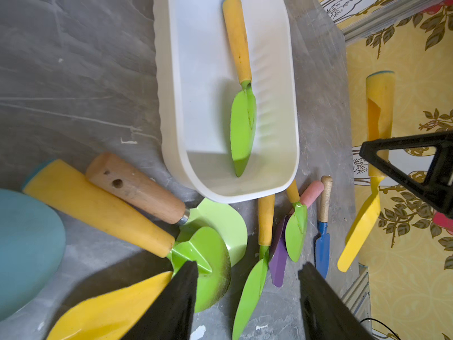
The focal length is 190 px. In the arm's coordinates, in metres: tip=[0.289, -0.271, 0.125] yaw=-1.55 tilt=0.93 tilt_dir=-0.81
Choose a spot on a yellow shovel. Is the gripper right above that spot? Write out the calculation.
Yellow shovel: at (380, 82)
Spot straight below the gripper: (169, 238)
Gap right in the picture ~ 0.152 m
Gap up in the picture ~ 0.136 m
Picture right, in the arm's axes = (cos(yaw), sin(yaw)) = (cos(-1.55), sin(-1.55)) = (0.021, -1.000)
Picture up, in the arm's axes = (-sin(yaw), cos(yaw)) = (1.000, 0.021)
Move = gap right * picture right + gap up * picture up = 0.152 * (0.021, -1.000) + 0.136 * (1.000, 0.021) = (0.139, -0.149) m
Target = tip + move = (0.289, -0.271) + (0.139, -0.149) = (0.428, -0.420) m
Length of the move = sqrt(0.139**2 + (-0.149)**2) = 0.204 m
Lined up (within 0.02 m)? 0.204 >= 0.02, so no
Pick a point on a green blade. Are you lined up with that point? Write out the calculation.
Green blade: at (244, 105)
Spot straight below the gripper: (169, 238)
Gap right in the picture ~ 0.081 m
Gap up in the picture ~ 0.128 m
Picture right, in the arm's axes = (cos(yaw), sin(yaw)) = (cos(-1.55), sin(-1.55)) = (0.021, -1.000)
Picture up, in the arm's axes = (-sin(yaw), cos(yaw)) = (1.000, 0.021)
Move = gap right * picture right + gap up * picture up = 0.081 * (0.021, -1.000) + 0.128 * (1.000, 0.021) = (0.130, -0.078) m
Target = tip + move = (0.289, -0.271) + (0.130, -0.078) = (0.419, -0.349) m
Length of the move = sqrt(0.130**2 + (-0.078)**2) = 0.152 m
Lined up (within 0.02 m)? 0.152 >= 0.02, so no
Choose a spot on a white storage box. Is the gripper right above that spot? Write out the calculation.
White storage box: at (198, 85)
Spot straight below the gripper: (169, 238)
Gap right in the picture ~ 0.040 m
Gap up in the picture ~ 0.149 m
Picture right, in the arm's axes = (cos(yaw), sin(yaw)) = (cos(-1.55), sin(-1.55)) = (0.021, -1.000)
Picture up, in the arm's axes = (-sin(yaw), cos(yaw)) = (1.000, 0.021)
Move = gap right * picture right + gap up * picture up = 0.040 * (0.021, -1.000) + 0.149 * (1.000, 0.021) = (0.150, -0.037) m
Target = tip + move = (0.289, -0.271) + (0.150, -0.037) = (0.439, -0.308) m
Length of the move = sqrt(0.150**2 + (-0.037)**2) = 0.154 m
Lined up (within 0.02 m)? 0.154 >= 0.02, so no
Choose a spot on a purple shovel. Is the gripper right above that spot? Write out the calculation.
Purple shovel: at (278, 262)
Spot straight below the gripper: (169, 238)
Gap right in the picture ~ 0.172 m
Gap up in the picture ~ -0.065 m
Picture right, in the arm's axes = (cos(yaw), sin(yaw)) = (cos(-1.55), sin(-1.55)) = (0.021, -1.000)
Picture up, in the arm's axes = (-sin(yaw), cos(yaw)) = (1.000, 0.021)
Move = gap right * picture right + gap up * picture up = 0.172 * (0.021, -1.000) + (-0.065) * (1.000, 0.021) = (-0.061, -0.173) m
Target = tip + move = (0.289, -0.271) + (-0.061, -0.173) = (0.228, -0.444) m
Length of the move = sqrt((-0.061)**2 + (-0.173)**2) = 0.183 m
Lined up (within 0.02 m)? 0.183 >= 0.02, so no
